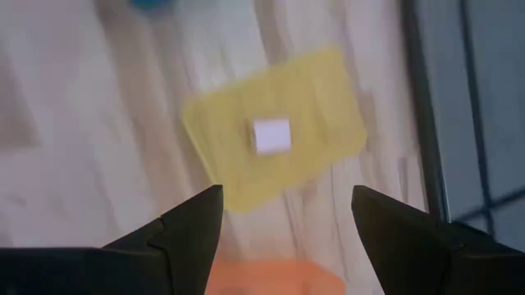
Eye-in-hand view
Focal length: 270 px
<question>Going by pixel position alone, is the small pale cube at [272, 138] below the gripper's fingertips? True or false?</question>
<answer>False</answer>
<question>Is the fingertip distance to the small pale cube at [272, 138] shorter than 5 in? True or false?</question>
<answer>False</answer>
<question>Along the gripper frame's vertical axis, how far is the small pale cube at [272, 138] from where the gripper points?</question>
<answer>1.7 in down</answer>
